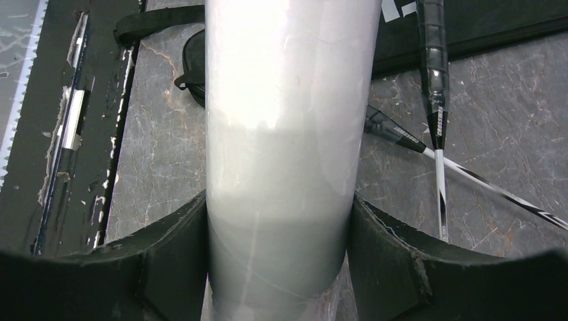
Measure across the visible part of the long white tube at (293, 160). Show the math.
Physical size ~ 5.5 cm
Edge pixels: (207, 160), (358, 160)
Size in pixels = 358 - 207 = 151 px
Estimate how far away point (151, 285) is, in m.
0.071
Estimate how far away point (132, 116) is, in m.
0.323
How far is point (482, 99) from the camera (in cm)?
31.2
